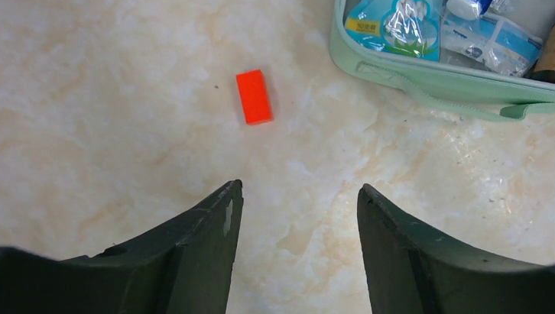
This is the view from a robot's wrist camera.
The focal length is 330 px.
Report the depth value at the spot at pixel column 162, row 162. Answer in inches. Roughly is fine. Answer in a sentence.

In this image, the depth of the spot at pixel column 162, row 162 is roughly 14 in.

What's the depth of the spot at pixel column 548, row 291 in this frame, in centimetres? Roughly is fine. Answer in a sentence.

The spot at pixel column 548, row 291 is at a depth of 4 cm.

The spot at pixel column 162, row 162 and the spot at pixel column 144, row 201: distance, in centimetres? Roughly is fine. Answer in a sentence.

The direct distance between the spot at pixel column 162, row 162 and the spot at pixel column 144, row 201 works out to 5 cm.

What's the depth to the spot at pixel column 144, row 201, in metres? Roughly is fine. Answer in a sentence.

Along the camera's viewing axis, the spot at pixel column 144, row 201 is 0.37 m out.

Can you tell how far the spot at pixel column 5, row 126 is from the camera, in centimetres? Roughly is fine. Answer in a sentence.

The spot at pixel column 5, row 126 has a depth from the camera of 39 cm.

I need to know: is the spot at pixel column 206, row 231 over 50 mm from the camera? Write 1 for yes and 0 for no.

1

